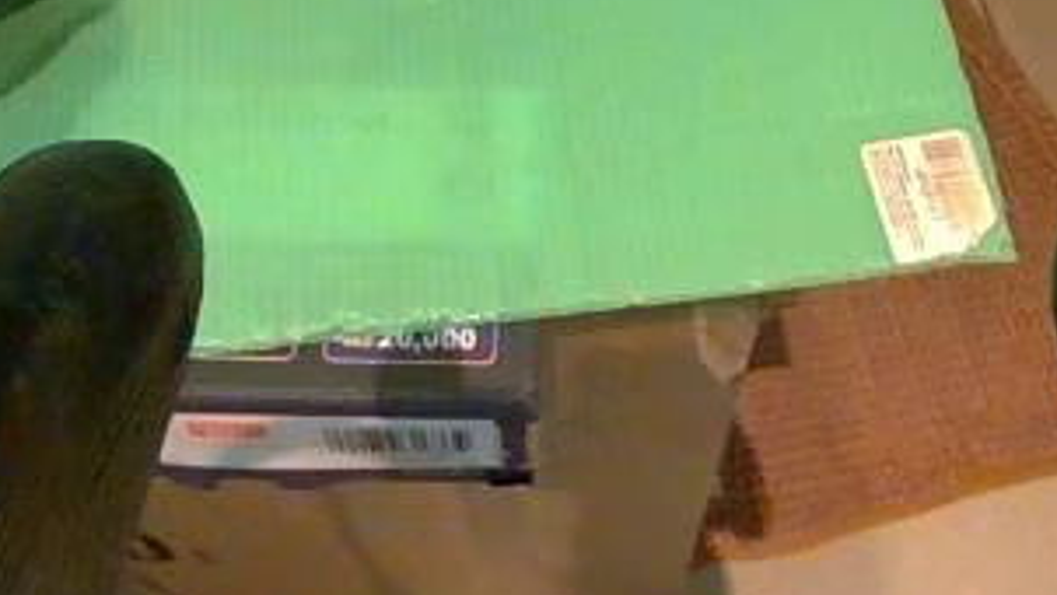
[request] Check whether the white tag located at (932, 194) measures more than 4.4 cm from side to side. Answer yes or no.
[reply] No.
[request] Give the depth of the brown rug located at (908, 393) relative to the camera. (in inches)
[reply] Roughly 33.8 in from the viewpoint.
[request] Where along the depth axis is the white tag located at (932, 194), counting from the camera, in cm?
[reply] It's 29.7 cm away.
